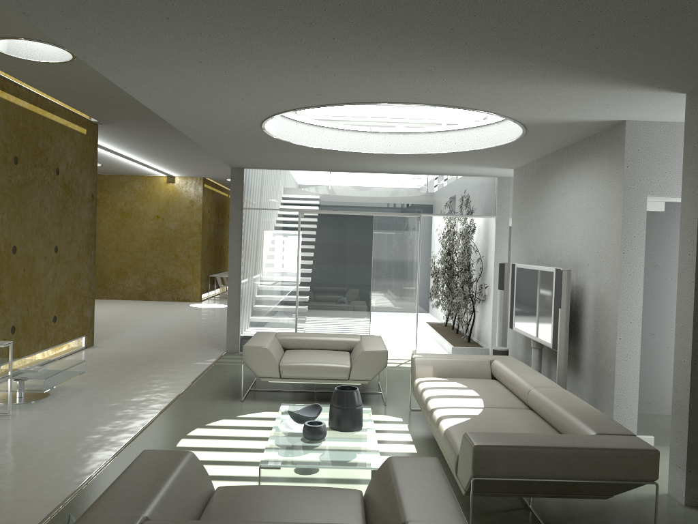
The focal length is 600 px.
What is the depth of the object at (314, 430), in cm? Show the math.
Edge pixels: (302, 430), (326, 430)
Real size ≈ 17.8 cm
Size in the image = 326 - 302 = 24 px
Depth = focal length · real size / size in the image = 600 · 17.8 / 24 = 445.0 cm
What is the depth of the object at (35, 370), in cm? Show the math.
Edge pixels: (19, 370), (47, 367)
Real size ≈ 27.5 cm
Size in the image = √((47 - 19)² + (370 - 367)²) = 28 px
Depth = focal length · real size / size in the image = 600 · 27.5 / 28 = 589.3 cm
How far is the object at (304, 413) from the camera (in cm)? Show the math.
Edge pixels: (290, 417), (321, 408)
Real size ≈ 25.6 cm
Size in the image = √((321 - 290)² + (417 - 408)²) = 32 px
Depth = focal length · real size / size in the image = 600 · 25.6 / 32 = 480.0 cm
